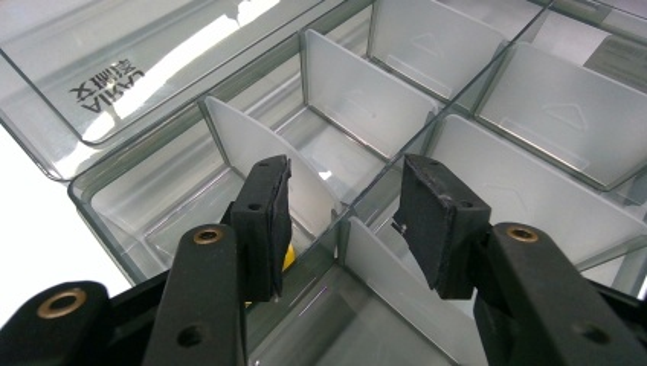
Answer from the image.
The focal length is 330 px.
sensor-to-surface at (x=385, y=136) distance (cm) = 14
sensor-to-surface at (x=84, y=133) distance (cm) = 16
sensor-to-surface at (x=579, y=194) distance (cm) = 9
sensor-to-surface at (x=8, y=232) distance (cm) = 13
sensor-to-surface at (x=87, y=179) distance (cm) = 10
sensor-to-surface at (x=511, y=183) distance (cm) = 11
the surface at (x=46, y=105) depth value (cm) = 17
